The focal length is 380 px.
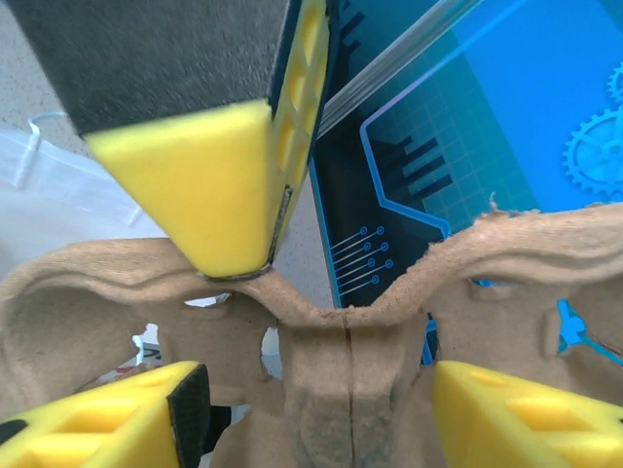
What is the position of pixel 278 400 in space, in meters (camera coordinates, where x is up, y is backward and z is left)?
(-0.058, -0.135, 0.012)

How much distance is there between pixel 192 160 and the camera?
0.221 feet

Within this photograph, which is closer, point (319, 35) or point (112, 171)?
point (112, 171)

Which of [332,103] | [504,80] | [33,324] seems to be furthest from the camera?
[332,103]

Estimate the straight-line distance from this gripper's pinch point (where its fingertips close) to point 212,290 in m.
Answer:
0.035

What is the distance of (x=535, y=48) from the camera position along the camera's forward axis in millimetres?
629

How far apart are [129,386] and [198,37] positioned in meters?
0.067

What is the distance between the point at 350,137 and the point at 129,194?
86.8 cm

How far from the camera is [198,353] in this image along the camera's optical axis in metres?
0.137

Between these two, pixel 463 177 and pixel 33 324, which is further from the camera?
pixel 463 177

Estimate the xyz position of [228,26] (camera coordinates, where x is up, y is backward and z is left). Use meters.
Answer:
(0.034, -0.062, 0.014)

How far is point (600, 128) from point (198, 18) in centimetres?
65.4

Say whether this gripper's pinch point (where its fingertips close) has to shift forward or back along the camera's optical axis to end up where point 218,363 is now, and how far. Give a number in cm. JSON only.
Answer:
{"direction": "forward", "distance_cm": 4.3}

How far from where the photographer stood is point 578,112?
0.564 m

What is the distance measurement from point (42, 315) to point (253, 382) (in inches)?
2.73

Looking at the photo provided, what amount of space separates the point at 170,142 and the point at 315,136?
0.185 feet

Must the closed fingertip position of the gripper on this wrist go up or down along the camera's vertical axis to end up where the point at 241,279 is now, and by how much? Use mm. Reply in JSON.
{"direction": "up", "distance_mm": 25}

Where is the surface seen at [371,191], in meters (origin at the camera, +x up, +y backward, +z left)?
(0.099, -0.820, -0.125)

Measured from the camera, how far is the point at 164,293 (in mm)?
96

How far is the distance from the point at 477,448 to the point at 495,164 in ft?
2.142

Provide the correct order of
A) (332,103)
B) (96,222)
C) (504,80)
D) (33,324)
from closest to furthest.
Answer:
(33,324), (96,222), (504,80), (332,103)

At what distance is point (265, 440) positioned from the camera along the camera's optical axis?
131 millimetres

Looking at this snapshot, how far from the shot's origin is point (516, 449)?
0.056 m

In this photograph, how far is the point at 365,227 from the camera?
81.0cm

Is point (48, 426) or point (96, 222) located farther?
point (96, 222)

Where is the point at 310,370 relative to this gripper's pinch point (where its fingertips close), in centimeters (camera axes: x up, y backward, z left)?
(0.2, 0.0, 0.2)

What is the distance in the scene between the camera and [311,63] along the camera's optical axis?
0.086 metres
